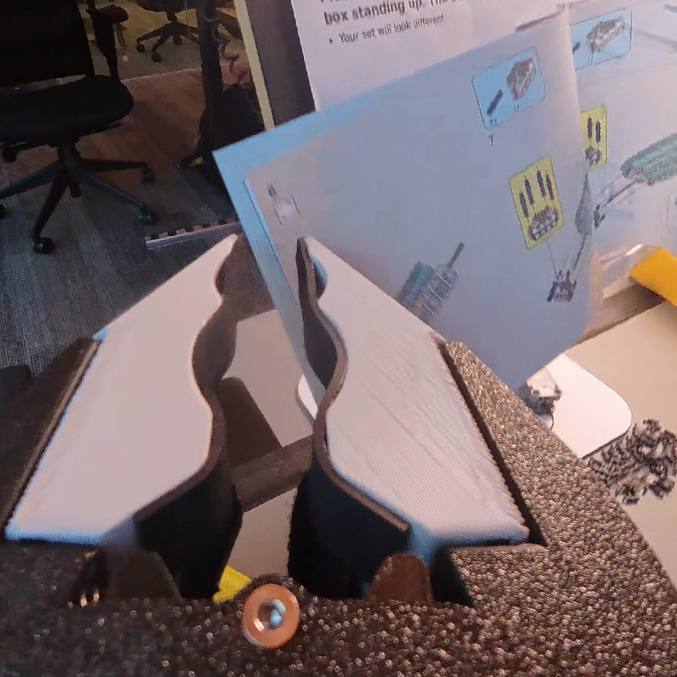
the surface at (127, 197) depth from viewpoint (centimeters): 174
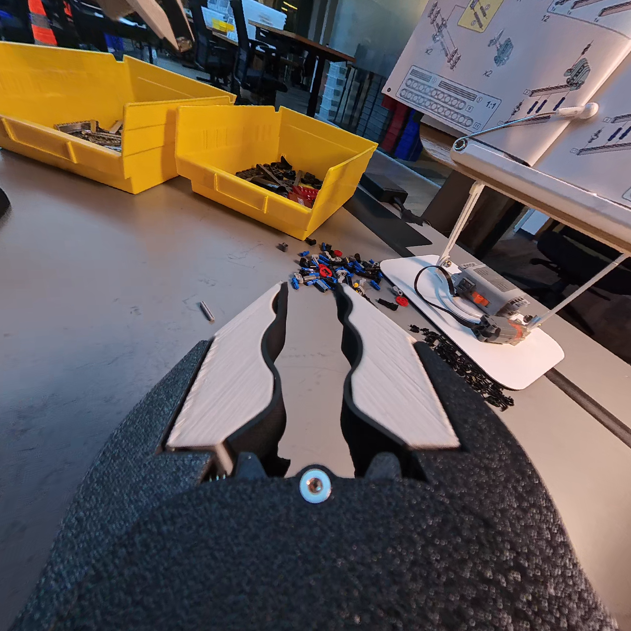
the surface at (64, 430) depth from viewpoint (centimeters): 15
